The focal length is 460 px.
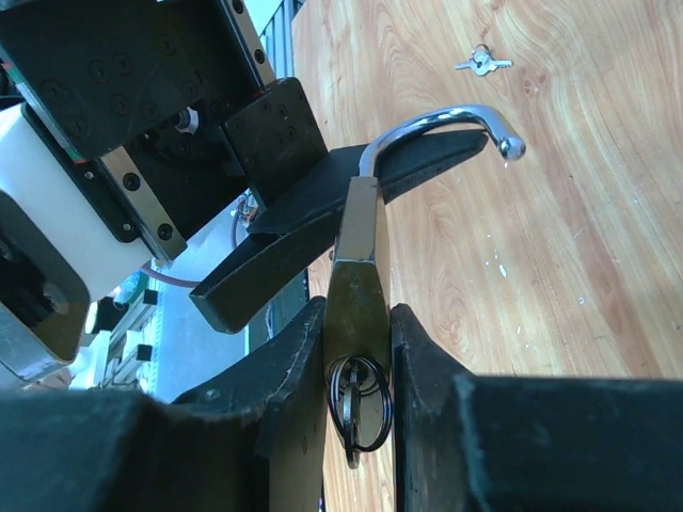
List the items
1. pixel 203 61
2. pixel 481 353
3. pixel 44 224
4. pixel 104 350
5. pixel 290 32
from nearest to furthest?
pixel 44 224
pixel 203 61
pixel 481 353
pixel 290 32
pixel 104 350

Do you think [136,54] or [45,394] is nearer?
[45,394]

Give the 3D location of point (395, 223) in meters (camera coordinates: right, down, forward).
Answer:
(0.045, -0.027, 0.372)

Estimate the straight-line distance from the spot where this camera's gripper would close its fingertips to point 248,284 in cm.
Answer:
4.5

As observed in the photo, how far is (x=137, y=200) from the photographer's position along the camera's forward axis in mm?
154

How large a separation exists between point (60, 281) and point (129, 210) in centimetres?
3.0

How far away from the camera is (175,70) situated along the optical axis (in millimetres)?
156

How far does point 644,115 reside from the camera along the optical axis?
0.223m

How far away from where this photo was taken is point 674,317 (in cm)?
19.2

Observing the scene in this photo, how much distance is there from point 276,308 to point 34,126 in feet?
1.239

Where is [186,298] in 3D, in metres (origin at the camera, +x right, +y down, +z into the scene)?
(-0.248, 0.068, 0.761)

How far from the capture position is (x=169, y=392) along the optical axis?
2.388 ft

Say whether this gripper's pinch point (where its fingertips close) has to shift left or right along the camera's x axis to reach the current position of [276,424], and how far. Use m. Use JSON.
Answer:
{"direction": "left", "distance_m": 0.017}

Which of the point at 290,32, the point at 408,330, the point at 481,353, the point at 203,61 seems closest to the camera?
the point at 408,330

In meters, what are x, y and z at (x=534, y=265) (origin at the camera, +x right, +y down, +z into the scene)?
(0.112, 0.005, 0.258)

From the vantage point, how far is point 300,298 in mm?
468

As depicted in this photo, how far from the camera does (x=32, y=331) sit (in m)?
0.116

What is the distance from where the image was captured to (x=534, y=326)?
0.249 meters

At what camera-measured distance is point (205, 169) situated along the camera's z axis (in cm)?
18.3

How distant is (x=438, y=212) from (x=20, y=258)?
0.260 metres

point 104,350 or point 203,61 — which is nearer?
point 203,61

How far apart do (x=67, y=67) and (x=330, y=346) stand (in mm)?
106

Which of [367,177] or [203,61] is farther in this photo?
[203,61]

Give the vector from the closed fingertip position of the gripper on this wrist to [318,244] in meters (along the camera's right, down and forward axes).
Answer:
(-0.015, -0.021, 0.029)

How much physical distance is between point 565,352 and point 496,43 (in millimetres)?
225

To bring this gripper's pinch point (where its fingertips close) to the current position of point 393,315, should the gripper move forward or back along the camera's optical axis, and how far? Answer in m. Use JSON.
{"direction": "back", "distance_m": 0.024}

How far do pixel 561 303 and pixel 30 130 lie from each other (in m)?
0.239
